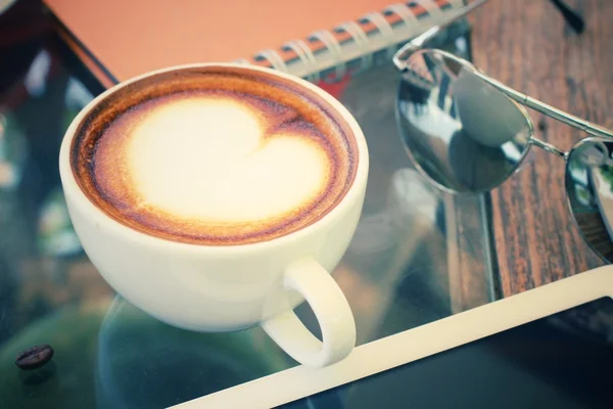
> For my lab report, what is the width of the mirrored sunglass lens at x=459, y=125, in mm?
61 millimetres.
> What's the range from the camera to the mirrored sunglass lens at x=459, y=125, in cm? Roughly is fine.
40 centimetres.
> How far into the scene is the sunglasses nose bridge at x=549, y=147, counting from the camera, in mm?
374 millimetres.
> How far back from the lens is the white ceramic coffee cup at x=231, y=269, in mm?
277 millimetres.
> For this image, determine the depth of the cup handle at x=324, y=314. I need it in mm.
274 millimetres.
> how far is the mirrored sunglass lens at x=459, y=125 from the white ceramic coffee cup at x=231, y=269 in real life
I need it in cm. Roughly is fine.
16 centimetres.
